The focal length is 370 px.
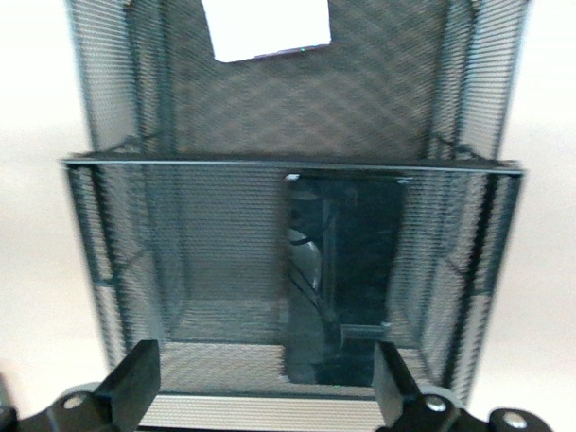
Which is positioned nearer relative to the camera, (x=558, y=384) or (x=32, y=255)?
(x=32, y=255)

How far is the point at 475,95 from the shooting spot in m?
0.245

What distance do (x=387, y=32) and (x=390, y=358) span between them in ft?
0.891

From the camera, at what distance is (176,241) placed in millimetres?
374

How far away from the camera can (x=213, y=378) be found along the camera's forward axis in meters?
0.302

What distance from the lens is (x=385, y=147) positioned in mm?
336

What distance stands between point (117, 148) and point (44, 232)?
0.206 metres

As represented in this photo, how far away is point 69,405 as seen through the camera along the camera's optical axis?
10.4cm

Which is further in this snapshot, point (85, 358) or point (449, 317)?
point (85, 358)

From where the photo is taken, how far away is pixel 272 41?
0.770 ft

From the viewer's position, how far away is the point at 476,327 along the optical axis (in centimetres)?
23.9

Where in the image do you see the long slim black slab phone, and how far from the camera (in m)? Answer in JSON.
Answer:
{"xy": [344, 274], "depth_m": 0.229}

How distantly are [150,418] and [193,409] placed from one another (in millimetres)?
31

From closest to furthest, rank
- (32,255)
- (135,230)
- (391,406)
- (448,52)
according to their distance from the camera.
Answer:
(391,406)
(135,230)
(448,52)
(32,255)

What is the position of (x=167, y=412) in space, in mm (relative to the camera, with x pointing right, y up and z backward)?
(-90, -148, -274)

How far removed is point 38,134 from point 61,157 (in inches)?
1.10

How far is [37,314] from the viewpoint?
1.373ft

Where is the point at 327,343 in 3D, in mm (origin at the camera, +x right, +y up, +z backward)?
(28, -88, -252)
